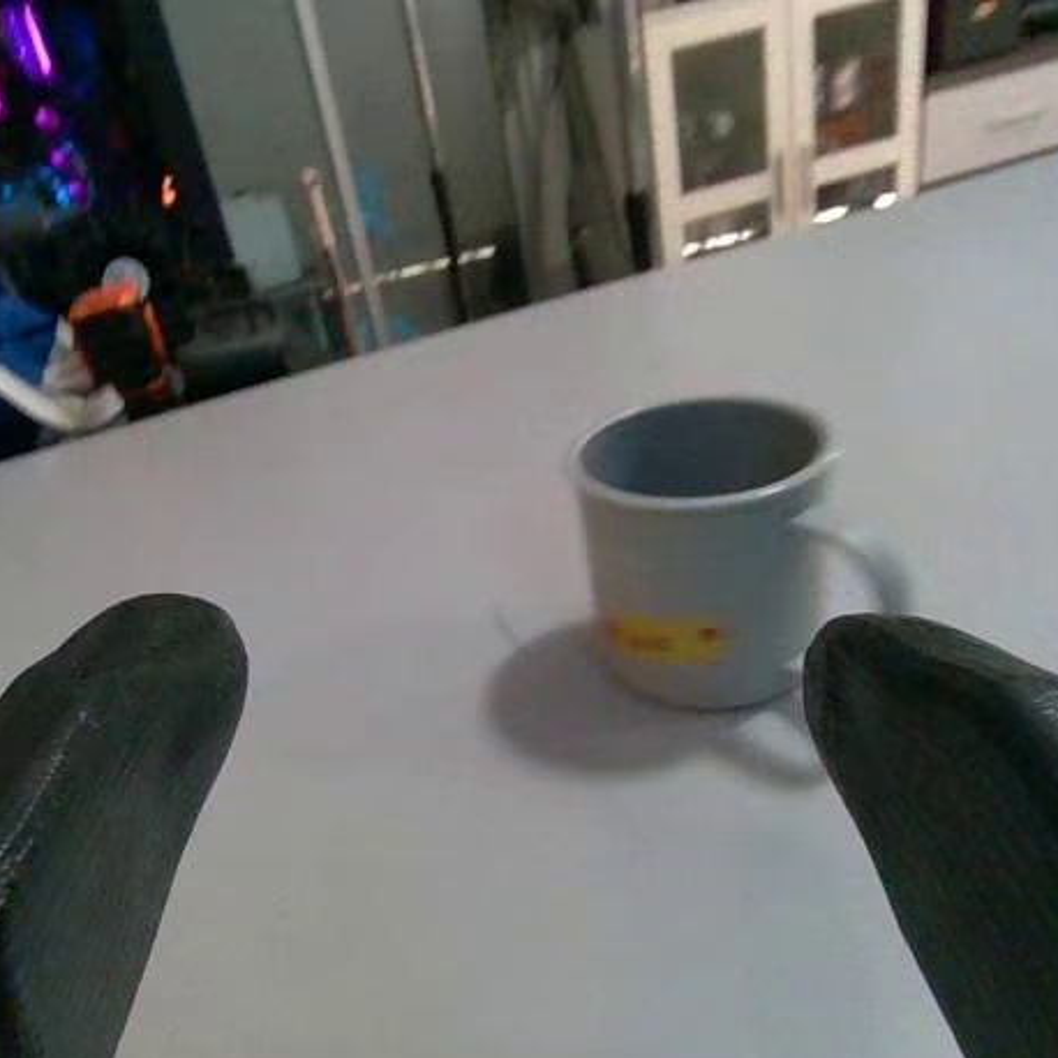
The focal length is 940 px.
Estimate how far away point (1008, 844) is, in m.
0.07
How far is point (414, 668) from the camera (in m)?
0.35
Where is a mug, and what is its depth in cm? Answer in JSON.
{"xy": [710, 548], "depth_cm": 25.6}
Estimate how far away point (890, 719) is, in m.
0.09
